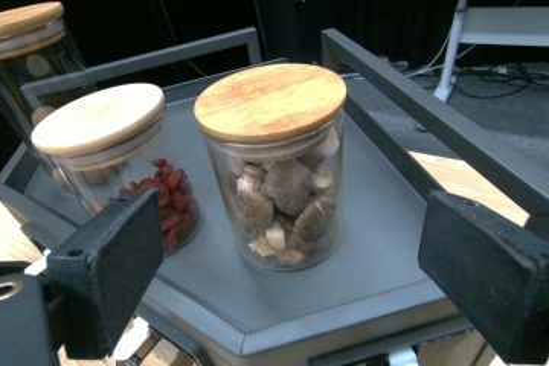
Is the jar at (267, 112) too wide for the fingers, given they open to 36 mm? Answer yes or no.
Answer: yes
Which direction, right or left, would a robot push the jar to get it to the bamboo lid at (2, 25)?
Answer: left
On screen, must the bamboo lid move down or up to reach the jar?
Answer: down
